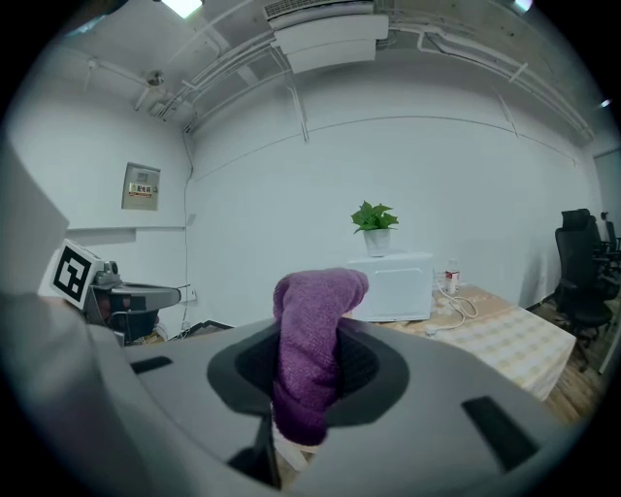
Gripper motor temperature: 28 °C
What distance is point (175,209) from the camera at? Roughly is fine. About 1.5 m.
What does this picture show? A gripper is holding a purple cloth in a white-walled room with a table, a potted plant and office chairs.
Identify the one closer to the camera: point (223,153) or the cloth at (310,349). The cloth at (310,349).
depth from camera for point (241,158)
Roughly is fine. About 1.4 m.
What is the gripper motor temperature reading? The gripper motor temperature is 28 °C.
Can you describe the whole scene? A wide, round fisheye view looks past a grey and black gripper that has a purple cloth in its grasp. Behind it, a table with a checked cover holds a white appliance with a leafy green plant on top, next to a bottle and a white cable. Black office chairs stand on the right, and pipes run along the ceiling above the white walls.
